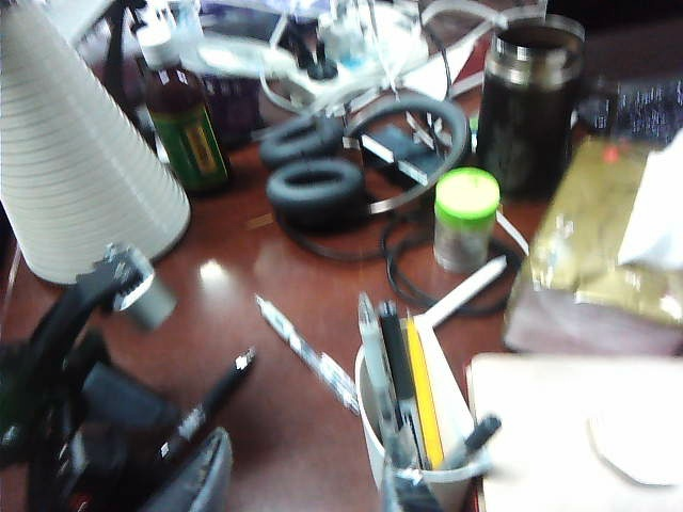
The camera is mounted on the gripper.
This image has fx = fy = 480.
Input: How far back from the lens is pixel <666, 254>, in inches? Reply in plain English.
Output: The distance between the lens and pixel <666, 254> is 11.8 inches.
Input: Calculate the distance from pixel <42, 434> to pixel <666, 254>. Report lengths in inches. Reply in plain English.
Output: Straight-line distance, pixel <42, 434> to pixel <666, 254>: 14.3 inches.
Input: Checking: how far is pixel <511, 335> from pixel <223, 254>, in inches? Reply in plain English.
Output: The distance from pixel <511, 335> to pixel <223, 254> is 11.2 inches.
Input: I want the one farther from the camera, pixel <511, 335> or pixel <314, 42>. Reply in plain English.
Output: Comparing pixel <511, 335> with pixel <314, 42>, the object at greater depth is pixel <314, 42>.
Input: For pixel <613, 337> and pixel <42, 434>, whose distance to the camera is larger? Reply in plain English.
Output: Measured from the camera, the farther of pixel <613, 337> and pixel <42, 434> is pixel <613, 337>.
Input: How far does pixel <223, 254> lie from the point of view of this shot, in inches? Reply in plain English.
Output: The camera is separated from pixel <223, 254> by 19.2 inches.
